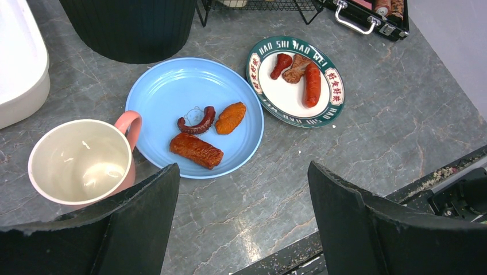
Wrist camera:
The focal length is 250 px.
Query: If the two vertical halves of the frame changed places, would the mug be found to the left of the centre line?
a: yes
b: no
Result: b
Query: Scanning the camera image from right to left, does the mug show up later than the gripper?
a: yes
b: no
Result: a
